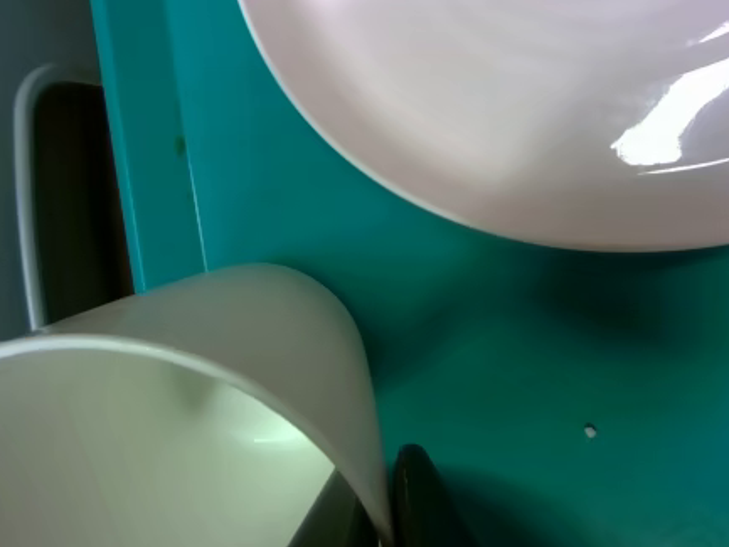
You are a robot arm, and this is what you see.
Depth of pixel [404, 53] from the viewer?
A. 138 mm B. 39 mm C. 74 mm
A
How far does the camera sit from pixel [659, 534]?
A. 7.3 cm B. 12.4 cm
B
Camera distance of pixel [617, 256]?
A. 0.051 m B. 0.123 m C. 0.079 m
B
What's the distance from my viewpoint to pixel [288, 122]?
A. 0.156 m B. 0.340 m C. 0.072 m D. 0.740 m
A
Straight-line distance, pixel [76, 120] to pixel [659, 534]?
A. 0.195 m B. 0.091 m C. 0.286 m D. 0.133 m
A
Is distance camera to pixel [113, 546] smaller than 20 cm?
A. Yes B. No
A
